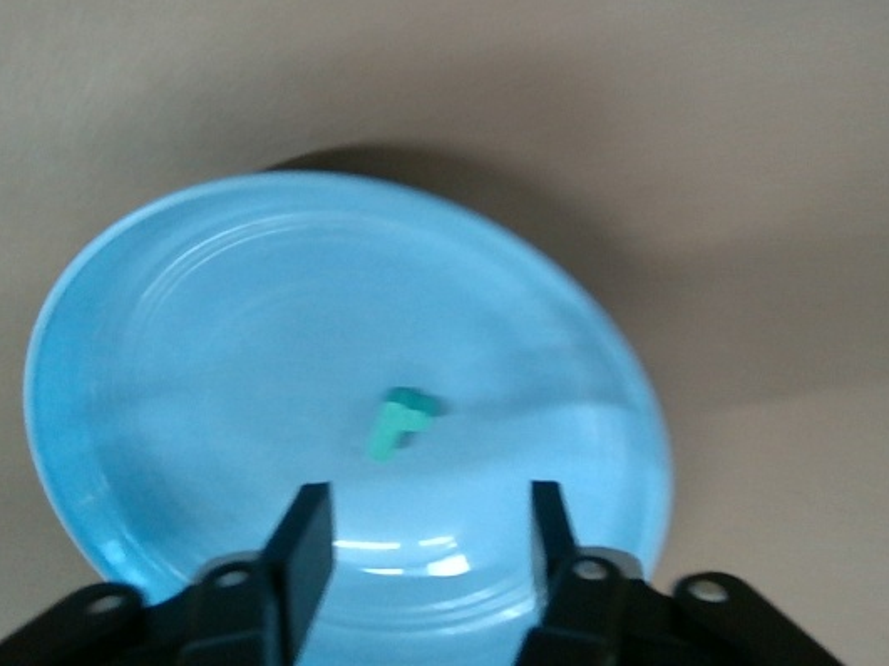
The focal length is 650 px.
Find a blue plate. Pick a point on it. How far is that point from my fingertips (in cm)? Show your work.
Where the fingertips would meet: pixel (431, 516), depth ≈ 16.4 cm
Blue plate: pixel (220, 352), depth ≈ 20.4 cm
Forward = object depth - fingertip depth = 20.4 - 16.4 = 4.0 cm
Right of the fingertips ≈ -6.9 cm
Down from the fingertips ≈ -3.7 cm
Distance = √(forward² + right² + down²) = √(4.0² + (-6.9)² + (-3.7)²) = 8.8 cm
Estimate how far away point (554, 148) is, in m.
0.174
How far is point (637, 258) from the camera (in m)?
0.184
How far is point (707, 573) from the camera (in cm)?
11.1
